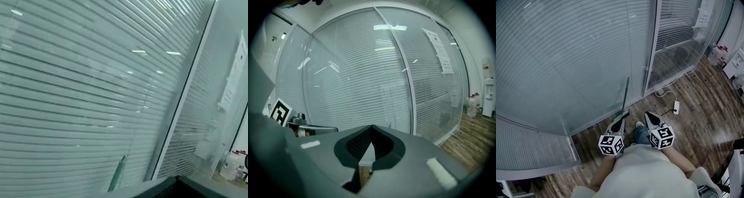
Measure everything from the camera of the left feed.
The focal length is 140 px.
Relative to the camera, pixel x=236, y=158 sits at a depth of 1589 mm.
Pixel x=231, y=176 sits 1568 mm from the camera.
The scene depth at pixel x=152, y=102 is 548 mm.
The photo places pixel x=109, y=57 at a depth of 410 mm.
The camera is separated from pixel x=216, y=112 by 894 mm.
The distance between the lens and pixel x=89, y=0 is 333 mm.
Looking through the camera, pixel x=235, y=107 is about 1159 mm away.
